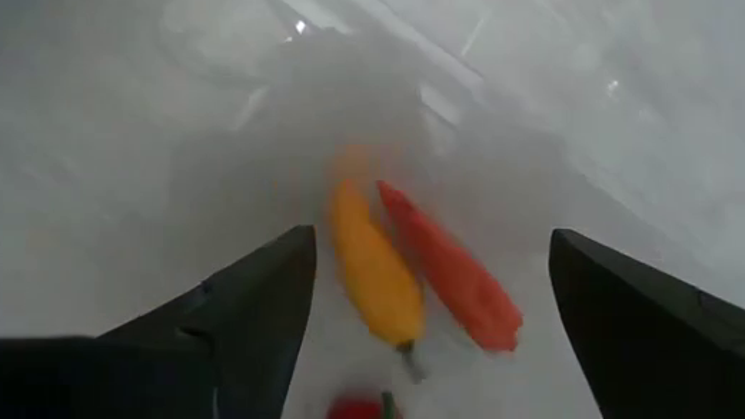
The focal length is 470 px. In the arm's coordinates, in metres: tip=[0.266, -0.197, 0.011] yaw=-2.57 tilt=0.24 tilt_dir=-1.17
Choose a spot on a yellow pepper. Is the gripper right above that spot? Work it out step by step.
Yellow pepper: pixel (369, 272)
Spot straight below the gripper: (432, 231)
Gap right in the image ≈ -0.016 m
Gap up in the image ≈ -0.008 m
Image right, in the arm's axes = (cos(yaw), sin(yaw)) = (cos(-2.57), sin(-2.57)) = (-0.841, -0.541)
Image up, in the arm's axes = (-sin(yaw), cos(yaw)) = (0.541, -0.841)
Move = gap right × image right + gap up × image up = -0.016 × (-0.841, -0.541) + (-0.008) × (0.541, -0.841) = (0.009, 0.015) m
Goal = tip + move = (0.266, -0.197) + (0.009, 0.015) = (0.275, -0.182) m
Length of the move = √(0.009² + 0.015²) = 0.017 m
Lined up (within 0.02 m)? 0.017 < 0.02, so yes
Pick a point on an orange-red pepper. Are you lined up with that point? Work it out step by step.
Orange-red pepper: pixel (456, 289)
Spot straight below the gripper: (432, 231)
Gap right in the image ≈ 0.007 m
Gap up in the image ≈ -0.015 m
Image right, in the arm's axes = (cos(yaw), sin(yaw)) = (cos(-2.57), sin(-2.57)) = (-0.841, -0.541)
Image up, in the arm's axes = (-sin(yaw), cos(yaw)) = (0.541, -0.841)
Move = gap right × image right + gap up × image up = 0.007 × (-0.841, -0.541) + (-0.015) × (0.541, -0.841) = (-0.014, 0.009) m
Goal = tip + move = (0.266, -0.197) + (-0.014, 0.009) = (0.252, -0.188) m
Length of the move = √((-0.014)² + 0.009²) = 0.017 m
Lined up (within 0.02 m)? 0.017 < 0.02, so yes
